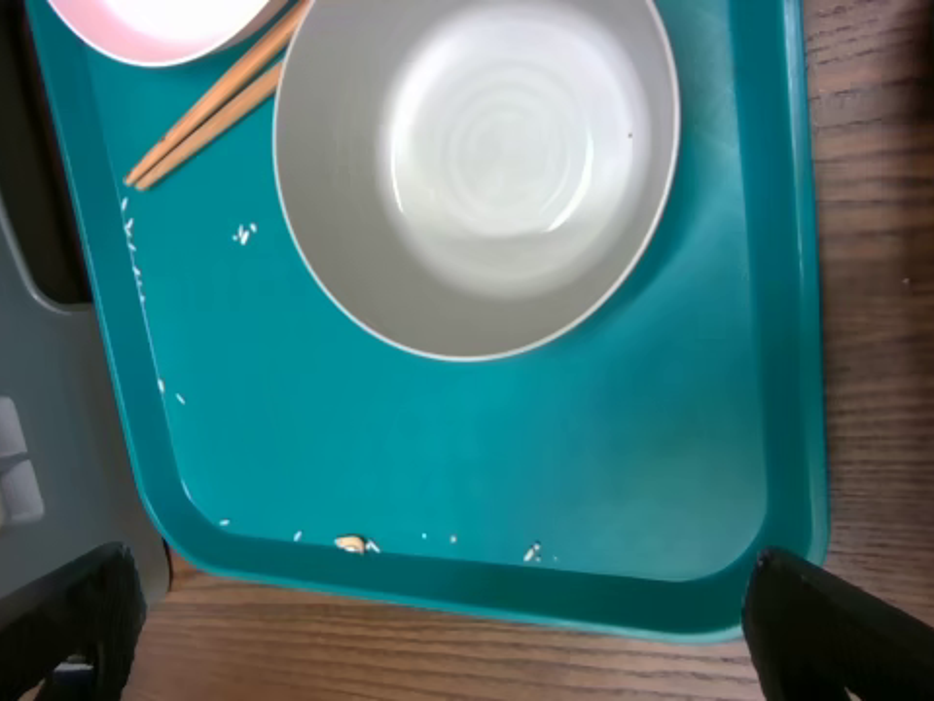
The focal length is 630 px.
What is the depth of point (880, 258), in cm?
17.4
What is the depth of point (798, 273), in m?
0.17
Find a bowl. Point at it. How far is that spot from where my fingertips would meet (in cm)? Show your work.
Where the fingertips would meet: pixel (438, 580), depth ≈ 9.5 cm
Bowl: pixel (477, 117), depth ≈ 21.2 cm
Forward = object depth - fingertip depth = 21.2 - 9.5 = 11.7 cm
Right of the fingertips ≈ 1.3 cm
Down from the fingertips ≈ -11.2 cm
Straight-line distance = sqrt(forward^2 + right^2 + down^2) = sqrt(11.7^2 + 1.3^2 + (-11.2)^2) = 16.2 cm
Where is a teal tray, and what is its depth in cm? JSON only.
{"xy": [621, 448], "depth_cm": 21.6}
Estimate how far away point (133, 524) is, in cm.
33.1
